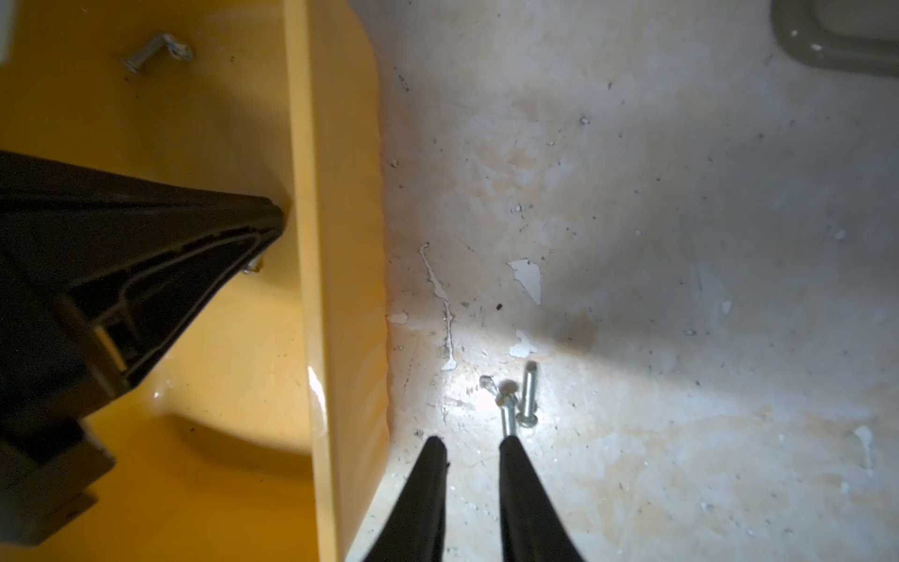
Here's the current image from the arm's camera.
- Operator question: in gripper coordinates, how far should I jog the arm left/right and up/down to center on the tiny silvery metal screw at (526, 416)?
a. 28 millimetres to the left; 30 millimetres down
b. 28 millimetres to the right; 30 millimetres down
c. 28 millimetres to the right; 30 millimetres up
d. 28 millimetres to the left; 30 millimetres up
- b
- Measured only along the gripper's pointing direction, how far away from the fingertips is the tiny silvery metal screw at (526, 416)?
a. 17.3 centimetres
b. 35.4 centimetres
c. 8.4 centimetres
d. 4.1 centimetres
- d
